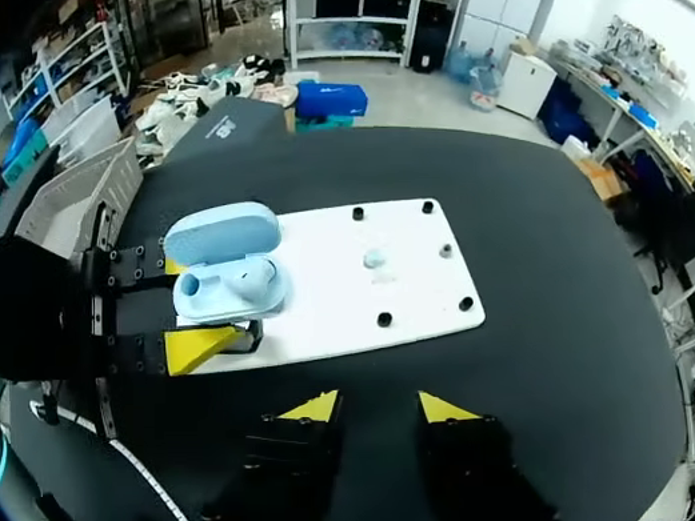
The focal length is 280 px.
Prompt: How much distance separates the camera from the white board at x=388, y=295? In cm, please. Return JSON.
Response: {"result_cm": 25.5}

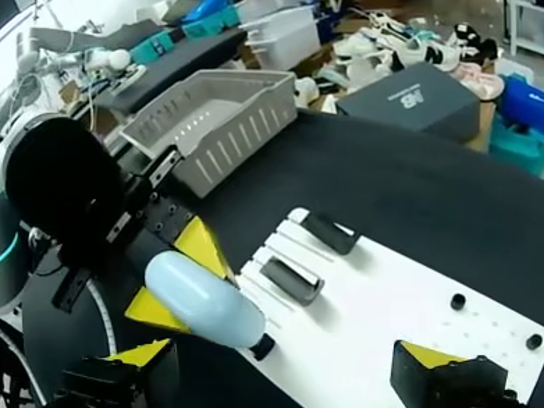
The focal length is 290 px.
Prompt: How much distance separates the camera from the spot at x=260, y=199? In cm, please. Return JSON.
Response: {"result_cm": 37.8}

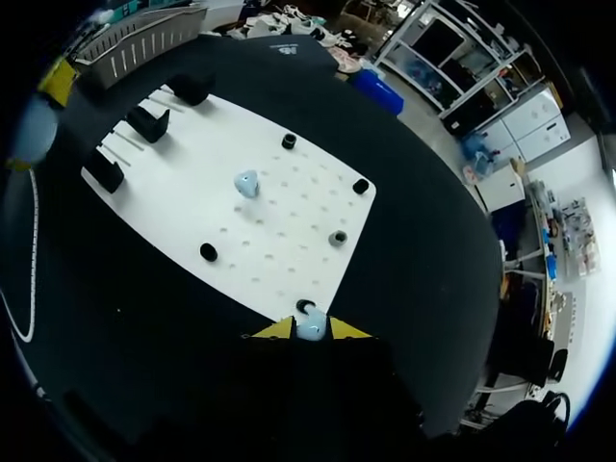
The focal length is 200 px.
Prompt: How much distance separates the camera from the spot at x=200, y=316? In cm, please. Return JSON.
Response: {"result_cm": 12.9}

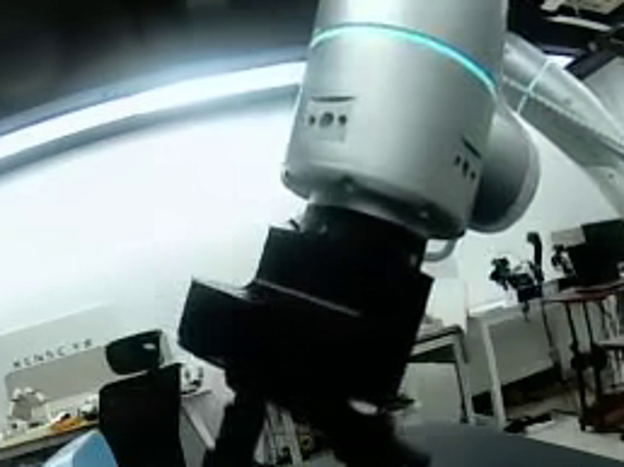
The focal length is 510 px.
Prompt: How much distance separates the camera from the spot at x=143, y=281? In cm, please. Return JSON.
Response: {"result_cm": 303.5}

